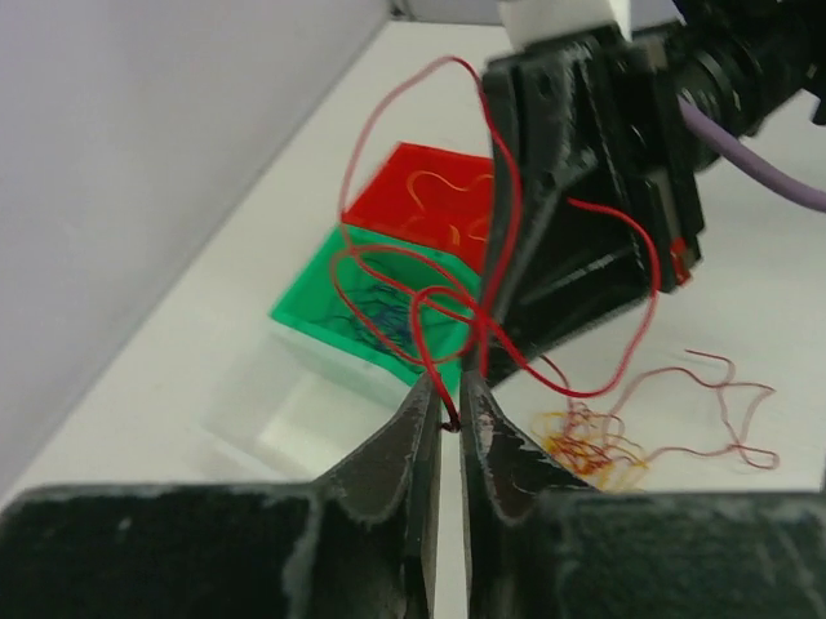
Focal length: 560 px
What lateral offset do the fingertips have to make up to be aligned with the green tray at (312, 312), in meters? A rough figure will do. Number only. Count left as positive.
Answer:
0.14
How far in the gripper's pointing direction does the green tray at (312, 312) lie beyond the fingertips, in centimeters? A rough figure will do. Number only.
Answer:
27
